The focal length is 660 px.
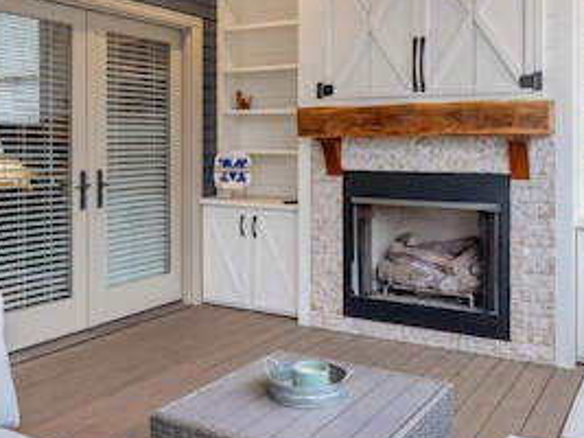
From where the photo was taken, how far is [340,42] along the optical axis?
4.48 m

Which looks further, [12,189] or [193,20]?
[193,20]

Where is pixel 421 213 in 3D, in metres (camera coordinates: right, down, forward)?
(0.92, -0.05, 4.69)

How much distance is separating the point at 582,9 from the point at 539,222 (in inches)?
52.9

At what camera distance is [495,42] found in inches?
156

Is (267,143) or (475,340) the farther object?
(267,143)

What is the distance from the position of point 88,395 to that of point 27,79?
2007mm

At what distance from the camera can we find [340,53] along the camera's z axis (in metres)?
4.48

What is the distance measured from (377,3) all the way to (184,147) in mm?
1994

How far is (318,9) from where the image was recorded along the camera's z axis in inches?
179

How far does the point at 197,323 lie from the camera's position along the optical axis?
16.3 feet

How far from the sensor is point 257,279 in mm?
5201

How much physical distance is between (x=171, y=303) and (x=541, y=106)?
10.7ft

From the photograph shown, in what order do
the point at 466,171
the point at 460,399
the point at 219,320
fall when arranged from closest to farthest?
the point at 460,399
the point at 466,171
the point at 219,320

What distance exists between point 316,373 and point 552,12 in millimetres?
2741

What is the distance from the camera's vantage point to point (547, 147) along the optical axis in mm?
3897

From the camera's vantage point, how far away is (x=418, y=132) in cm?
412

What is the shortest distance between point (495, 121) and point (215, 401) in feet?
8.07

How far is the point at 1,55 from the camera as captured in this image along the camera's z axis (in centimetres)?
402

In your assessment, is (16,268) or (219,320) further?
(219,320)

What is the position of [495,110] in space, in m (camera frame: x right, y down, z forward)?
(1.22, -0.66, 3.87)

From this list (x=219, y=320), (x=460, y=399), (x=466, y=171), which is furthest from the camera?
(x=219, y=320)

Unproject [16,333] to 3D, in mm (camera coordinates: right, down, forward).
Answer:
(-1748, 713, 4283)
